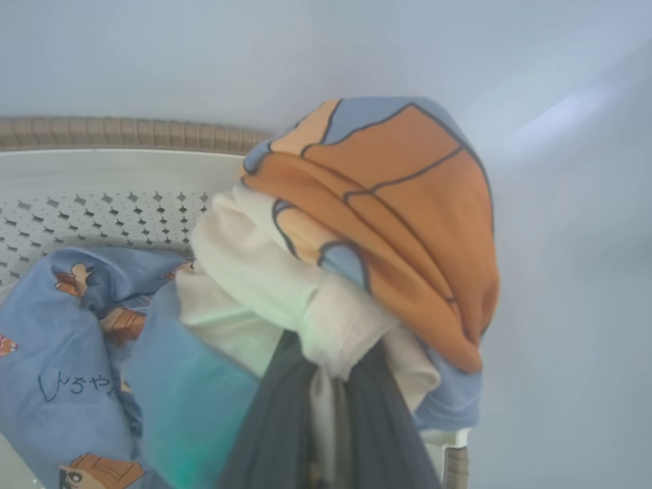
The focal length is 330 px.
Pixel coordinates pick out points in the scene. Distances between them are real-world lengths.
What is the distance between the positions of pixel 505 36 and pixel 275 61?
10.2 centimetres

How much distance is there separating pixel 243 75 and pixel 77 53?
5.6cm

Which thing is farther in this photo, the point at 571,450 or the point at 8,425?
the point at 571,450

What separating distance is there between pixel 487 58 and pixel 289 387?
0.168m

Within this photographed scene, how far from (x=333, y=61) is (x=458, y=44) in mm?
56

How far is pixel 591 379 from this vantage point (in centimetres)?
36.7

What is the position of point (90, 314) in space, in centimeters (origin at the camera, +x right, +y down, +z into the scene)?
(-14.5, 4.3, 20.7)

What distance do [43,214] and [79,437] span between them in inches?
4.91

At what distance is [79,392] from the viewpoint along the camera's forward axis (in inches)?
7.40

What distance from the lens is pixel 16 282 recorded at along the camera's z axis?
0.201m

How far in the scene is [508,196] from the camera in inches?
16.30

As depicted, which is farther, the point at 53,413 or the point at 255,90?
the point at 53,413

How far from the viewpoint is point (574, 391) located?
355 mm

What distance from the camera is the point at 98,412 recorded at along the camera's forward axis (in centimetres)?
18.7

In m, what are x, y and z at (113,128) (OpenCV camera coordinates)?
(-0.094, -0.051, 0.147)

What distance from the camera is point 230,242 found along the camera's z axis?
8.0 centimetres

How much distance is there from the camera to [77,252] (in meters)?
0.206

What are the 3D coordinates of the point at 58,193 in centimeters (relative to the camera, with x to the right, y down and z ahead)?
(-13.2, -2.5, 16.4)

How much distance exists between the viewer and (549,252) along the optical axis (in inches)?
16.05

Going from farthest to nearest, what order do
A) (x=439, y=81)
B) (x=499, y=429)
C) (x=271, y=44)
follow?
(x=499, y=429) > (x=439, y=81) > (x=271, y=44)

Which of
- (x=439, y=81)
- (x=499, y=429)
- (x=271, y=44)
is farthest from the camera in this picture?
(x=499, y=429)

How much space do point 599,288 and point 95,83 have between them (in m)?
0.547

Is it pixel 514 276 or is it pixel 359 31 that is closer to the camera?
pixel 359 31
